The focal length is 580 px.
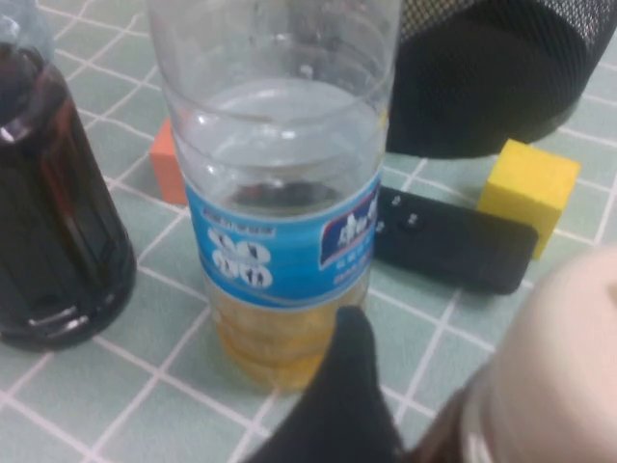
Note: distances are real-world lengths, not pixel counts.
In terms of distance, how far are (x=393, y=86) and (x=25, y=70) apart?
197 mm

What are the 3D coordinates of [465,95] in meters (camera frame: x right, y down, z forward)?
(0.088, -0.083, 0.327)

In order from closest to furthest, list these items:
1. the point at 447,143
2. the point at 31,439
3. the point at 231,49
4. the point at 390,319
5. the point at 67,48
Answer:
1. the point at 231,49
2. the point at 31,439
3. the point at 390,319
4. the point at 447,143
5. the point at 67,48

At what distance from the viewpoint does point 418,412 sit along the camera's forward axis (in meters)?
0.248

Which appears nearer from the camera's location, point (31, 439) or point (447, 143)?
point (31, 439)

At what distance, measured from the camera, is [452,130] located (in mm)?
342

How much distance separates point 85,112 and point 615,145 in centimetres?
34.4

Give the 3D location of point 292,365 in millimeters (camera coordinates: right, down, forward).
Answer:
(-6, 49, 238)

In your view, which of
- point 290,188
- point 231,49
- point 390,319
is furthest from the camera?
point 390,319

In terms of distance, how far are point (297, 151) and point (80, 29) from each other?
398 mm

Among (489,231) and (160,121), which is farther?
(160,121)

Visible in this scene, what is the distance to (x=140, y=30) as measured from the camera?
474 millimetres

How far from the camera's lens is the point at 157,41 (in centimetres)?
14.8

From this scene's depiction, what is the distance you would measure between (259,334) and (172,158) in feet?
0.392

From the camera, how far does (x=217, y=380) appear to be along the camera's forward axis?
261mm

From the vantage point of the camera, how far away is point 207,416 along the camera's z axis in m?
0.250

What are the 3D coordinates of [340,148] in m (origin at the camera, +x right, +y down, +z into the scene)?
(0.009, -0.027, 0.163)

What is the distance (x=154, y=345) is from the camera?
27.4 centimetres

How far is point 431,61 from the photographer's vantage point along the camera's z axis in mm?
315

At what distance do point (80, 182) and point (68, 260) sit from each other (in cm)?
3.4

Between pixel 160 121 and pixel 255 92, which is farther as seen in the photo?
pixel 160 121

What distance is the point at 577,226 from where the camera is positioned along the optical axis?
0.316 meters

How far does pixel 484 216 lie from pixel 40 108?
203mm
